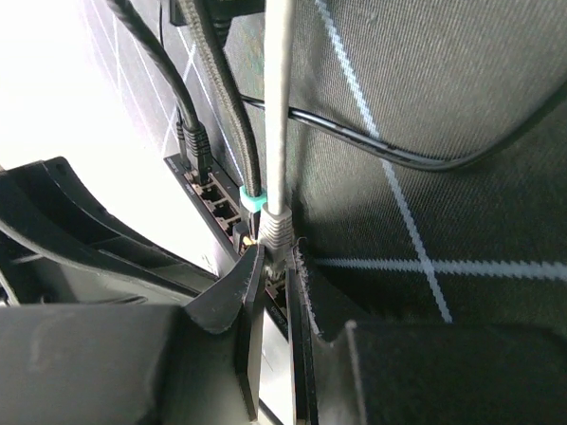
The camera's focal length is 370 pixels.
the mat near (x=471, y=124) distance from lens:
6 centimeters
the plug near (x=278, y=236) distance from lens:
14 centimeters
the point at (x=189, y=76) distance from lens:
19 centimeters
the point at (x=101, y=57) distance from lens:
47 centimeters
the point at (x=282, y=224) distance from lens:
13 centimeters
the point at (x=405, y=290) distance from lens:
10 centimeters
